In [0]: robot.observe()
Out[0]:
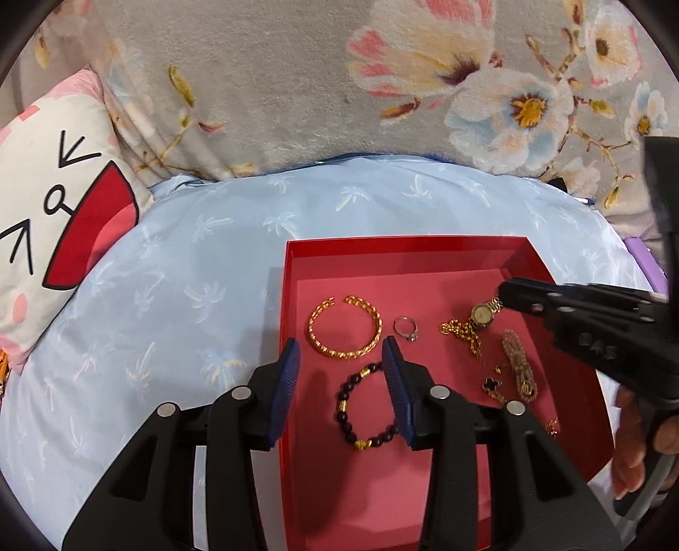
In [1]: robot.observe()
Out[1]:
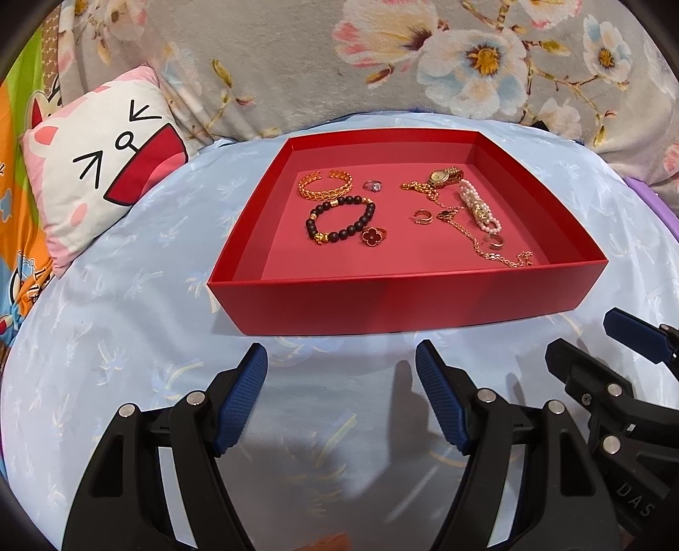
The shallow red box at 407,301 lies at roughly 12.4 centimetres from the camera.
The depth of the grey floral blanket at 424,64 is 32.3 centimetres.
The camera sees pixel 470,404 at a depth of 6.7 centimetres.
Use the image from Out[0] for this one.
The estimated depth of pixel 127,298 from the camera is 21.7 centimetres.
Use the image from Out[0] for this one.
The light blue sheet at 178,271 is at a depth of 23.9 centimetres.
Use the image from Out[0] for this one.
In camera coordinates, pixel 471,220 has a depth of 27.5 centimetres.
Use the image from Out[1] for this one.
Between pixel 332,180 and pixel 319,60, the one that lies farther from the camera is pixel 319,60.
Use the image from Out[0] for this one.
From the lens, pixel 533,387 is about 16.1 centimetres away.
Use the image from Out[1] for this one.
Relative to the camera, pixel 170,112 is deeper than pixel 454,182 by 12.2 centimetres.
